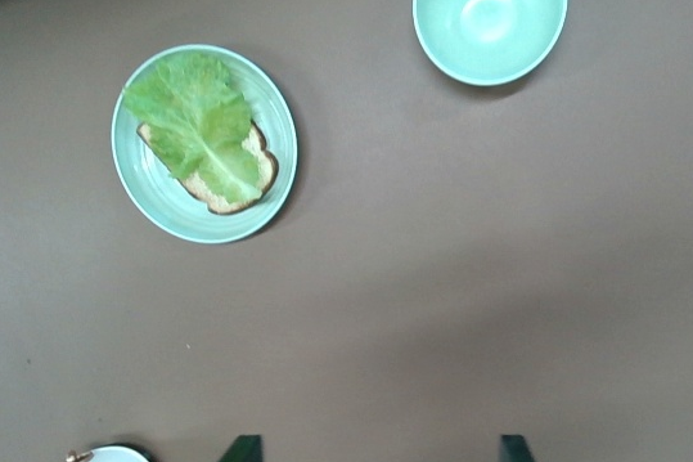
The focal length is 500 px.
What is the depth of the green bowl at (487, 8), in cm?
43.7
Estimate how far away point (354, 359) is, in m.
0.568
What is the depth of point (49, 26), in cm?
52.7
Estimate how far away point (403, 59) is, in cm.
50.1
